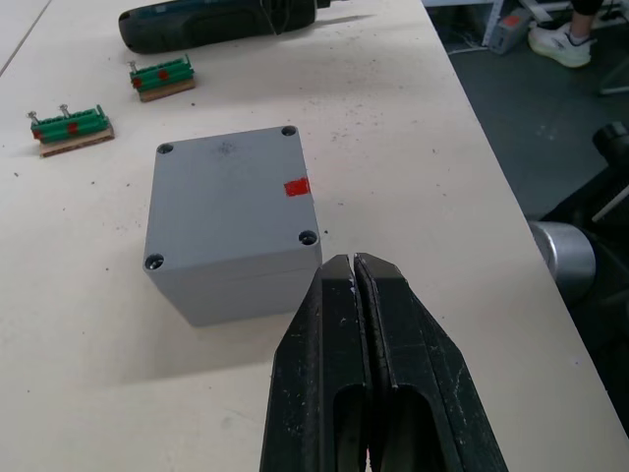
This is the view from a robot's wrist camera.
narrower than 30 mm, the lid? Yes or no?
No.
